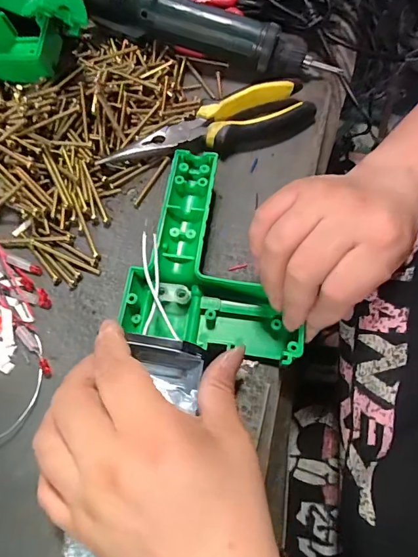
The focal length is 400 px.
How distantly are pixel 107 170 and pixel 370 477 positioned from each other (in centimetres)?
28.5

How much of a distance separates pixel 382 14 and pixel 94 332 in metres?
0.478

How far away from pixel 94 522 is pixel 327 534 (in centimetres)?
16.6

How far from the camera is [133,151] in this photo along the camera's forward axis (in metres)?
0.324

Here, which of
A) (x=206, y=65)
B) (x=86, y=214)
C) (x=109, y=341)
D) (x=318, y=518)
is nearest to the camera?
(x=109, y=341)

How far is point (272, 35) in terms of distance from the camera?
0.366 m

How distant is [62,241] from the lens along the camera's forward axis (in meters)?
0.301

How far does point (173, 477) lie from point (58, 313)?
0.522 feet

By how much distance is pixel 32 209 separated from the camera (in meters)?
0.300

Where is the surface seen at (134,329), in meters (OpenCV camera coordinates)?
(-0.050, 0.034, 0.265)

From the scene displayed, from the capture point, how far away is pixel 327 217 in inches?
8.63

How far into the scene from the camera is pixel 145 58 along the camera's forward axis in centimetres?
38.8

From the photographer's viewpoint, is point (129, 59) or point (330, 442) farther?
point (129, 59)

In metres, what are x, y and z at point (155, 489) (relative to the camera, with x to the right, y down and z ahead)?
(-0.022, 0.086, 0.163)

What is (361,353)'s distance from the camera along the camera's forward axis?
243 mm

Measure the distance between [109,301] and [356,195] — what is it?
0.585 ft

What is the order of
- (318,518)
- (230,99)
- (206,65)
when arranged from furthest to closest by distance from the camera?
(206,65) → (230,99) → (318,518)

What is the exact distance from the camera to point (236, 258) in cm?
30.3

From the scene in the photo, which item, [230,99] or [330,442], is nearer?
[330,442]

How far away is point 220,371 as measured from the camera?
22.8 cm

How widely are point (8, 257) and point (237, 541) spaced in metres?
0.239

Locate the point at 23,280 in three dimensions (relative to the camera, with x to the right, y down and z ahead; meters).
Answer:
(-0.135, 0.001, 0.289)

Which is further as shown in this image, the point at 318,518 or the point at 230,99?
the point at 230,99
